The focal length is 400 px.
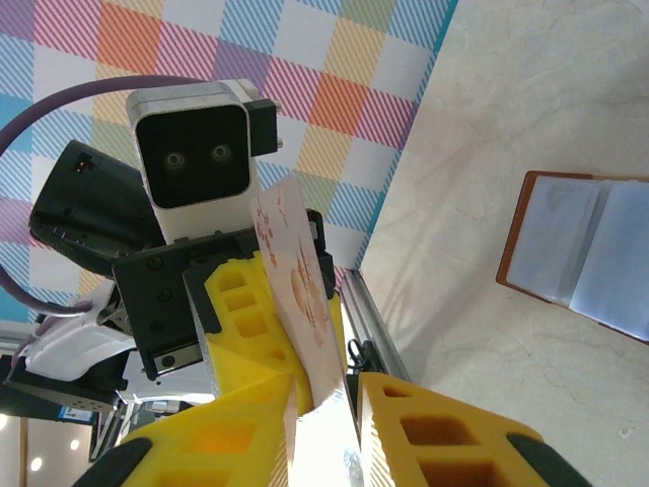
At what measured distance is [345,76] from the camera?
2.247 feet

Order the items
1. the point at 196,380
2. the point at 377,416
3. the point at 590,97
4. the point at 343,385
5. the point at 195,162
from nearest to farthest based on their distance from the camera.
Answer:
1. the point at 377,416
2. the point at 343,385
3. the point at 195,162
4. the point at 590,97
5. the point at 196,380

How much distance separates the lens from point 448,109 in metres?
0.555

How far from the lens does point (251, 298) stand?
0.148 metres

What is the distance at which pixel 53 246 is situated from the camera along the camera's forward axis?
235 millimetres

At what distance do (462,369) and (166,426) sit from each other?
15.59 inches

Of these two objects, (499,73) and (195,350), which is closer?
(195,350)

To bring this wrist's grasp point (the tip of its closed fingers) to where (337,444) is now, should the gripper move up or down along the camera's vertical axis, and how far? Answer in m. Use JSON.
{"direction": "down", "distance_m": 0.023}

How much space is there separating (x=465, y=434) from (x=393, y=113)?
28.26 inches

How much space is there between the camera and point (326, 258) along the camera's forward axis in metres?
0.209

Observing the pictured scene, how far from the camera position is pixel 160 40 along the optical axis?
2.040 feet

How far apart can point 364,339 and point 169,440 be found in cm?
63.0

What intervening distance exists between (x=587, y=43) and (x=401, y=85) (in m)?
0.389

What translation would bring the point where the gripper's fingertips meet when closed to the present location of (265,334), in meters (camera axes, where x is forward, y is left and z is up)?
(0.040, 0.020, 0.005)

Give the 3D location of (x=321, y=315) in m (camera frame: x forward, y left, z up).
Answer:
(0.101, -0.001, -0.018)

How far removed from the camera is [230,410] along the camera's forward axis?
0.073 meters

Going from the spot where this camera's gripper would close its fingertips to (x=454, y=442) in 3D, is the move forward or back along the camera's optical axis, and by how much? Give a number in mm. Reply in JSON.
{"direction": "back", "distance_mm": 23}

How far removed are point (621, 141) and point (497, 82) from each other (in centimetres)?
20.1

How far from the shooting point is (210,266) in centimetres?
15.9

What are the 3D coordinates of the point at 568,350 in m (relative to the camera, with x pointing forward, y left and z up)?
(0.297, -0.187, -0.080)

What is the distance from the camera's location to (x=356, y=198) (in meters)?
0.778

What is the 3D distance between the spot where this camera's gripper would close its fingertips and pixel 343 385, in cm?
1.0

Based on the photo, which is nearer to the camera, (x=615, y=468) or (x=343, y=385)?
(x=343, y=385)

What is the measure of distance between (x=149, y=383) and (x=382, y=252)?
1.317 feet

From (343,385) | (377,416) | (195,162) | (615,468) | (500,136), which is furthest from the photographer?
(500,136)

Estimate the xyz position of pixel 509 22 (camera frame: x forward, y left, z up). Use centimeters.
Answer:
(45.8, -22.0, 25.7)

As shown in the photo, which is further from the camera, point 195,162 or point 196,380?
point 196,380
